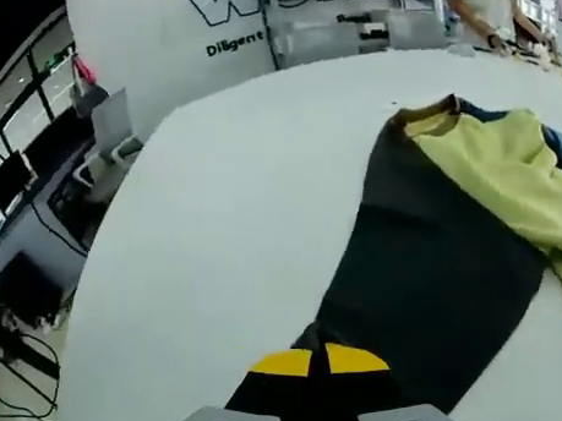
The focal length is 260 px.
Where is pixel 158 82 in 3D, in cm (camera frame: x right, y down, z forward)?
(-118.3, -121.9, 205.8)

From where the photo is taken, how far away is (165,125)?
674 mm

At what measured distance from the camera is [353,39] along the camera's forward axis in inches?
59.46

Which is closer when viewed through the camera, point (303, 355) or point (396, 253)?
point (303, 355)

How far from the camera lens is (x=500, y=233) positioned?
12.5 cm

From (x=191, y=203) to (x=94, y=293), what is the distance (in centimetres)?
15.5

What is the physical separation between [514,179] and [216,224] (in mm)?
261

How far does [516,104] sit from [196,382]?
1.934ft

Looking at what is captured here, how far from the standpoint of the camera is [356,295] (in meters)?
0.14

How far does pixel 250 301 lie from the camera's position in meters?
0.17

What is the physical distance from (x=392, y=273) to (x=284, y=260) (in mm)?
76

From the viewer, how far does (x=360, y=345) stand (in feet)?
0.38

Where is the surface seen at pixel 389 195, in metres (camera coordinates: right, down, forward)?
(0.084, -0.013, 0.189)

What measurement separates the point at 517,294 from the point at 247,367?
6.56 inches

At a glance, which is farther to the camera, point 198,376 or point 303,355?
point 198,376

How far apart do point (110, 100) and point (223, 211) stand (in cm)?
192.2

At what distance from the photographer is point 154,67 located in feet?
6.45

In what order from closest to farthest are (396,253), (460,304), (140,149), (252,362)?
(460,304)
(252,362)
(396,253)
(140,149)

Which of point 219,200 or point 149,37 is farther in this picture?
point 149,37

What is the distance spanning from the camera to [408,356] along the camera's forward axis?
0.10m

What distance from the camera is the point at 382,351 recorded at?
10.9cm

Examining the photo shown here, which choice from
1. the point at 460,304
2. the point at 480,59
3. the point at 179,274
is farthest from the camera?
the point at 480,59

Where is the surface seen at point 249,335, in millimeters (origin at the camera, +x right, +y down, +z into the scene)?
(-21, 76, 146)
